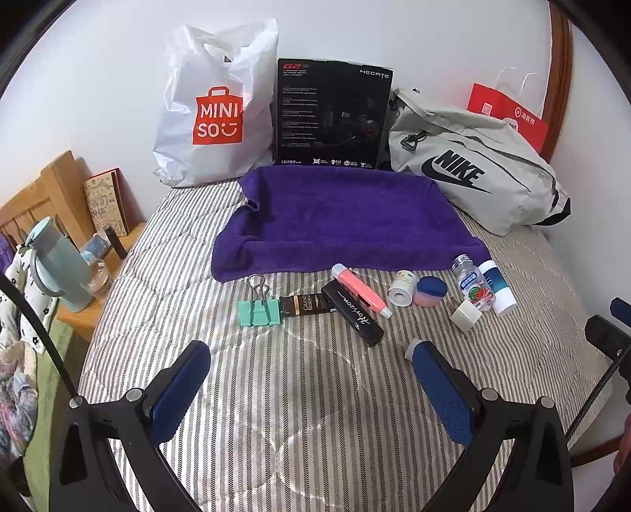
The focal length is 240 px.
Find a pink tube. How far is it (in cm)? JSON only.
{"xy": [361, 290], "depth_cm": 26.4}
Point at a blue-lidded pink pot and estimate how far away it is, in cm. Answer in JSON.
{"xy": [431, 290], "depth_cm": 24.3}
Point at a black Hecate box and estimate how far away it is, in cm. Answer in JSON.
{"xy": [331, 118], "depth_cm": 38.9}
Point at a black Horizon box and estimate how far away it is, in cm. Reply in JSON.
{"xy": [352, 313], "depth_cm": 23.8}
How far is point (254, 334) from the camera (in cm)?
23.6
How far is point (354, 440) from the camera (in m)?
0.170
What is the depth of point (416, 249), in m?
0.279
